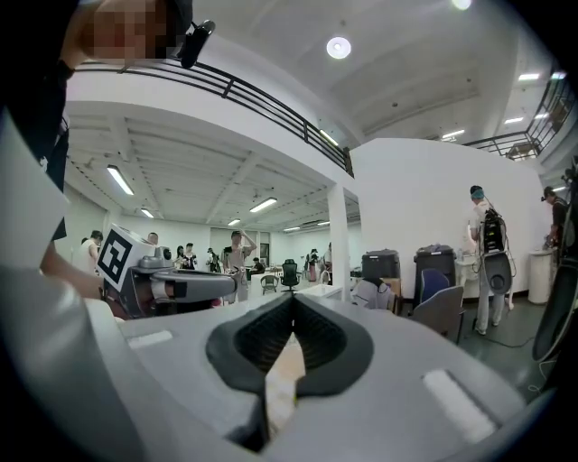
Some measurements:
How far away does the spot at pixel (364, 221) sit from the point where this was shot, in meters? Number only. 2.85
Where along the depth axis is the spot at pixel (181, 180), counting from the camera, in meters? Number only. 2.28
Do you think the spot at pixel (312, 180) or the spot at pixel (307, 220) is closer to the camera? spot at pixel (312, 180)
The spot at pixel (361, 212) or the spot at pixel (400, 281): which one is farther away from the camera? spot at pixel (361, 212)
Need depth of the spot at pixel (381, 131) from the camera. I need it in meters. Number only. 4.65
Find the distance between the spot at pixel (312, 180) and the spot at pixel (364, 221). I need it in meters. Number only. 1.49
